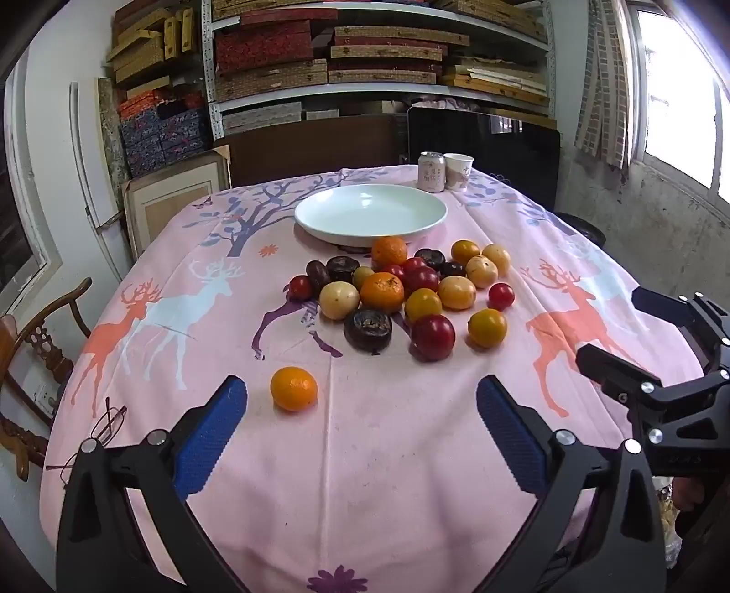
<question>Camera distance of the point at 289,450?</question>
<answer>182 millimetres.</answer>
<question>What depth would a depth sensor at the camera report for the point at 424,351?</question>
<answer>236 millimetres.</answer>
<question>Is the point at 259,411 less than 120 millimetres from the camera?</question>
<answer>No.</answer>
